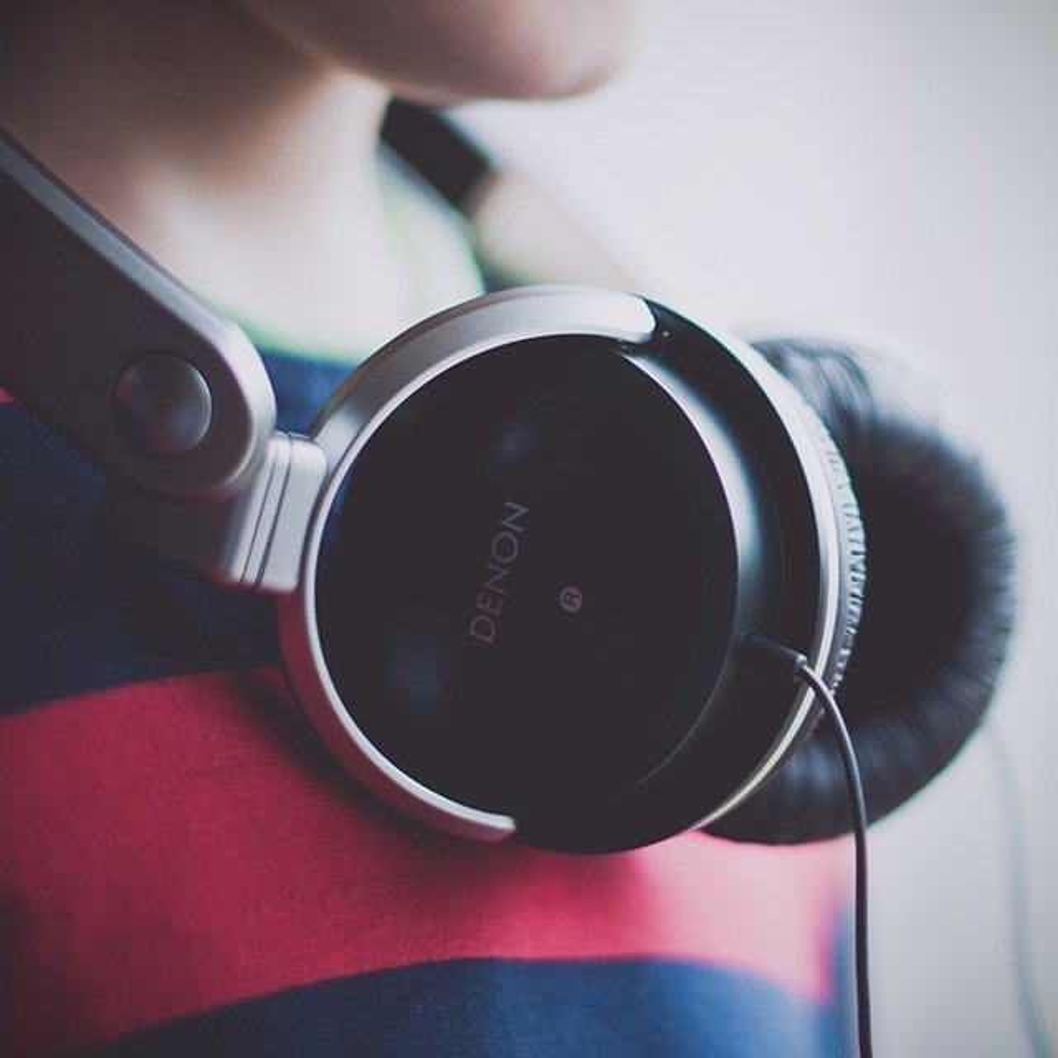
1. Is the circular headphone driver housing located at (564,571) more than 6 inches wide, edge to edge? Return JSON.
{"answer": false}
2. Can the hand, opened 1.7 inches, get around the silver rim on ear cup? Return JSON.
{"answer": false}
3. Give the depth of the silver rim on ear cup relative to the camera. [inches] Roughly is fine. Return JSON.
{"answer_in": 9}
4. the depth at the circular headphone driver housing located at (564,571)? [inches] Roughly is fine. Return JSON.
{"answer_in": 9}
